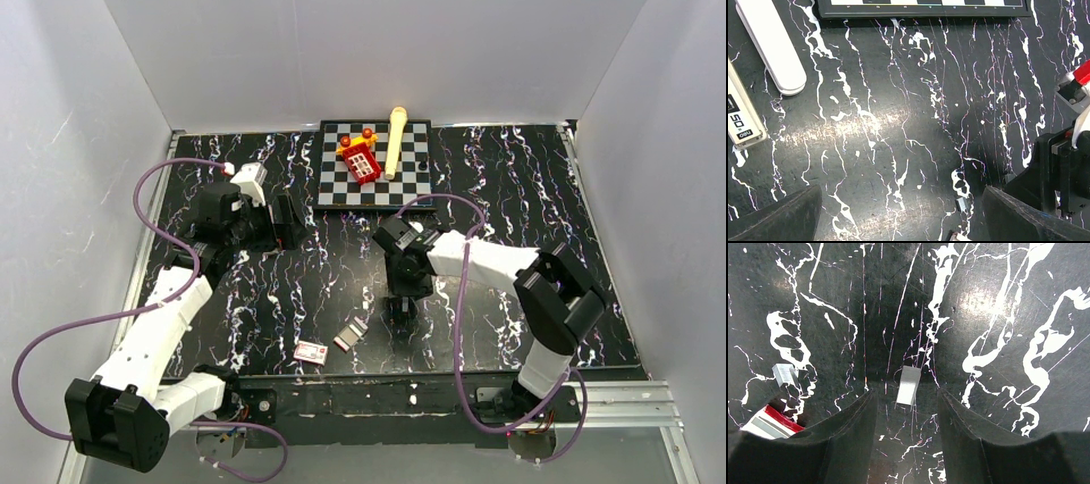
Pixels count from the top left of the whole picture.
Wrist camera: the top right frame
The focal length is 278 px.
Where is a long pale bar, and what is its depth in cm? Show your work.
Position in the image: (769, 38)
Edges: (754, 44), (785, 29)
Apparent size = √((785 - 754)² + (44 - 29)²) = 34 px
Real size ≈ 3.4 cm
Distance from the camera = focal length × real size / apparent size = 278 × 3.4 / 34 = 27.8 cm
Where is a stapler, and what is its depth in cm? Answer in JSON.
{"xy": [728, 93], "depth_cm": 24.3}
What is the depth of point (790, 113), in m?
0.302
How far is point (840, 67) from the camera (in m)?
0.325
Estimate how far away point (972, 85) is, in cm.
39.8
